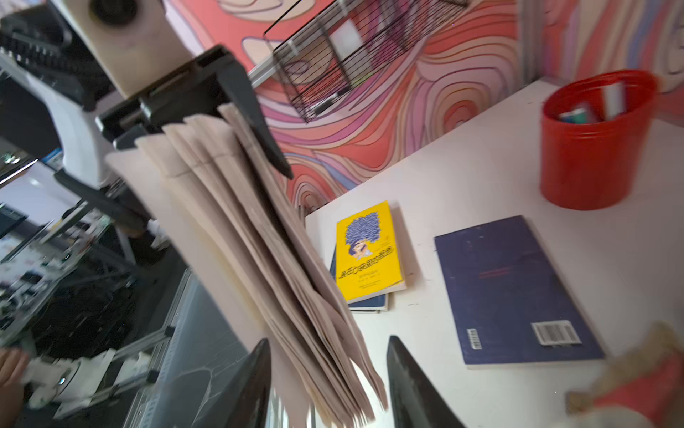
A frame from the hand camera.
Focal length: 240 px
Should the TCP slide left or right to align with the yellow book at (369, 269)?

Right

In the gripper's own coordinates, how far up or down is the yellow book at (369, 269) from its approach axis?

Down: 8.7 in

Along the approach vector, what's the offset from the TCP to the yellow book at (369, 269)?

About 12.6 in

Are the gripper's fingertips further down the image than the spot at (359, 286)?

Yes

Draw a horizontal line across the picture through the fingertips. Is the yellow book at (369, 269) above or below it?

Above

